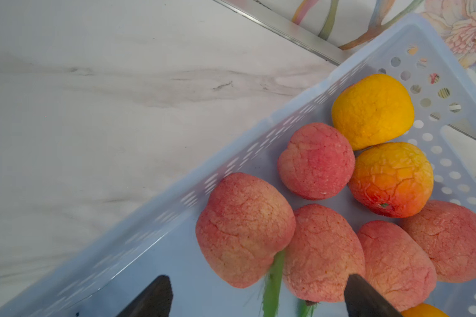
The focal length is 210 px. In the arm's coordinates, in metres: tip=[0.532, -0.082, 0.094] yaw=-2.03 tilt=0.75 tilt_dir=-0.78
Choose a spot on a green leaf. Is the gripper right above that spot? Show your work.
Green leaf: pixel (275, 271)
Where the gripper would land: (247, 274)
Gap right in the image ≈ 0.019 m
Gap up in the image ≈ -0.001 m
Image right, in the arm's axes = (cos(yaw), sin(yaw)) = (cos(-2.03), sin(-2.03)) = (-0.443, -0.896)
Image up, in the arm's axes = (-sin(yaw), cos(yaw)) = (0.896, -0.443)
Move = gap right × image right + gap up × image up = 0.019 × (-0.443, -0.896) + (-0.001) × (0.896, -0.443) = (-0.009, -0.017) m
Target = tip + move = (0.532, -0.082) + (-0.009, -0.017) = (0.523, -0.099) m
Length of the move = √((-0.009)² + (-0.017)²) = 0.019 m
Lined up (within 0.02 m)? 0.019 < 0.02, so yes
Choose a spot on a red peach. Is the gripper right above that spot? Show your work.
Red peach: pixel (246, 220)
Where the gripper would land: (247, 274)
Gap right in the image ≈ -0.002 m
Gap up in the image ≈ 0.028 m
Image right, in the arm's axes = (cos(yaw), sin(yaw)) = (cos(-2.03), sin(-2.03)) = (-0.443, -0.896)
Image up, in the arm's axes = (-sin(yaw), cos(yaw)) = (0.896, -0.443)
Move = gap right × image right + gap up × image up = -0.002 × (-0.443, -0.896) + 0.028 × (0.896, -0.443) = (0.026, -0.011) m
Target = tip + move = (0.532, -0.082) + (0.026, -0.011) = (0.558, -0.093) m
Length of the move = √(0.026² + (-0.011)²) = 0.028 m
Lined up (within 0.02 m)? 0.028 ≥ 0.02, so no
